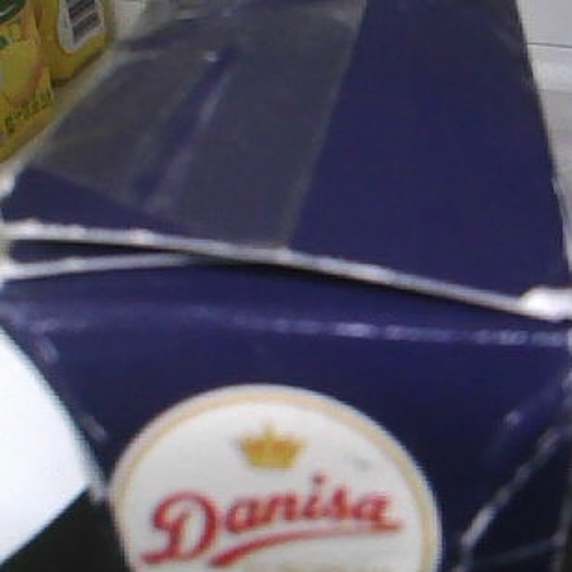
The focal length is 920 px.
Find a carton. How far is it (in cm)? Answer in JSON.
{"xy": [296, 290], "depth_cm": 6.0}
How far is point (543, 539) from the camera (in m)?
0.067
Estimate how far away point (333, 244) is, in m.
0.060
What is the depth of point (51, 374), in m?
0.061
